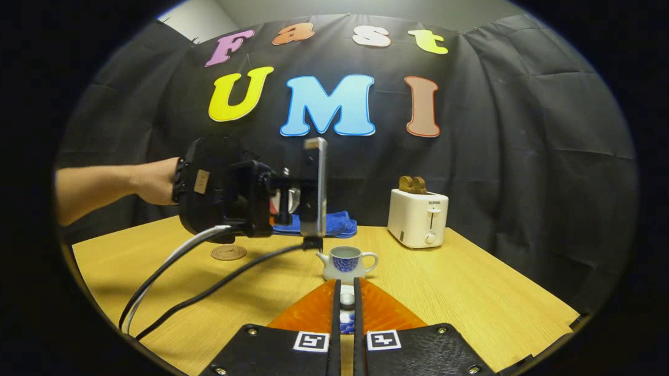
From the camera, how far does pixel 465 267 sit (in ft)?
1.117

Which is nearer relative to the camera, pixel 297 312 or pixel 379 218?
pixel 297 312

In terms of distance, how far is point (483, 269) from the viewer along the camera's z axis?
12.26 inches

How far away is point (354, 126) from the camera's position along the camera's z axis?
0.677 metres

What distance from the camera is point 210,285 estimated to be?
257 millimetres

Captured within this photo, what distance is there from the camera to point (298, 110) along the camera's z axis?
2.221ft

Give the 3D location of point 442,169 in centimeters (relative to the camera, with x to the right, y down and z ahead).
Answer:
(42.8, -8.9, 69.1)

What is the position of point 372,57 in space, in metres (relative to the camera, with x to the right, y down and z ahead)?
(0.150, -0.646, 0.655)

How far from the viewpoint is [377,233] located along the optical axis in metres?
0.628

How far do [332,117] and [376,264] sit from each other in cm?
57.8

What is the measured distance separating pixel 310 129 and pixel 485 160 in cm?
69.4

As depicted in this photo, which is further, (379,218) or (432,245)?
(379,218)

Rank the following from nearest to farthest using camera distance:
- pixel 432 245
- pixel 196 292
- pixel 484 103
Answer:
pixel 196 292, pixel 432 245, pixel 484 103

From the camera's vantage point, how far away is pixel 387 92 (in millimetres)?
664

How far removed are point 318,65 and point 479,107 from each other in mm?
710

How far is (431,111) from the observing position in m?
0.671

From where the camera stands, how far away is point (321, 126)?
67.9cm

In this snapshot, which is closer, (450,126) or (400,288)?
(400,288)

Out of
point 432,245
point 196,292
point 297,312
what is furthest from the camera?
point 432,245

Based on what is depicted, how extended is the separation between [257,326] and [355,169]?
2.163ft

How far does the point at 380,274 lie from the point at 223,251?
37.2cm

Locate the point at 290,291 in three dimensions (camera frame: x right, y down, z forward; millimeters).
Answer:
(-78, 198, 283)

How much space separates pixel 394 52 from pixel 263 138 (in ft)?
2.348
